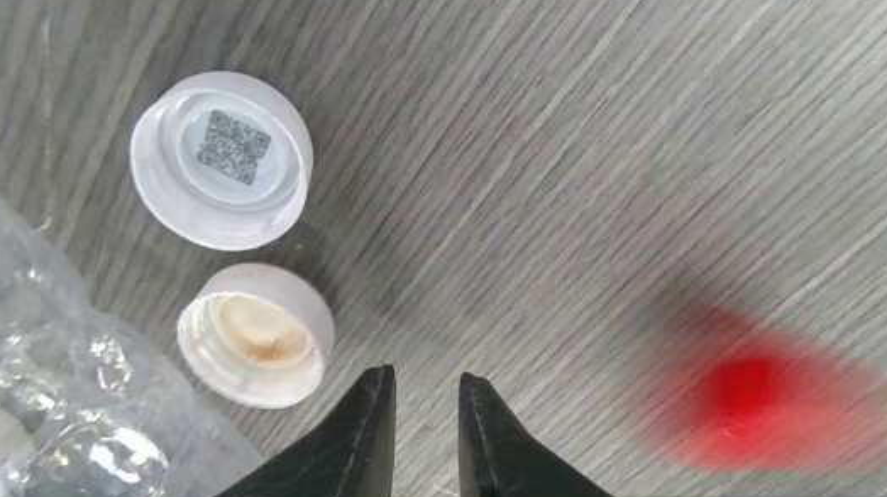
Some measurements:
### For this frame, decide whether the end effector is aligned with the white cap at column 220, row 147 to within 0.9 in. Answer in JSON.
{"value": false}

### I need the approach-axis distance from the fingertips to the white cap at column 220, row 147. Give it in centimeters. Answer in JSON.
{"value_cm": 2.7}

